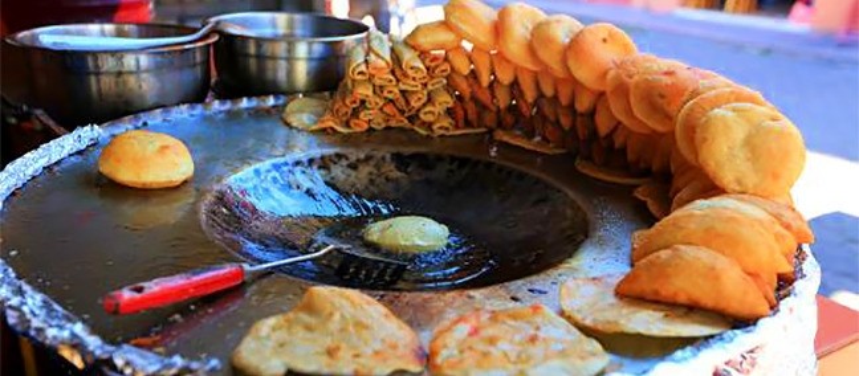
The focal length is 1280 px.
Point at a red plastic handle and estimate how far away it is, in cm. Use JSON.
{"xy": [172, 289], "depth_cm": 110.5}
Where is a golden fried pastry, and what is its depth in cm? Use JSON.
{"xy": [631, 311], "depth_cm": 111.6}
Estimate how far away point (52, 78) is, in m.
1.676
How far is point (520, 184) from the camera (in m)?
1.551
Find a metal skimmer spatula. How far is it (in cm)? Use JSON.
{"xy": [245, 272], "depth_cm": 118.8}
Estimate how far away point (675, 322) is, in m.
1.099
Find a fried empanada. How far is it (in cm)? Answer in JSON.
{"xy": [720, 240], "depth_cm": 112.9}
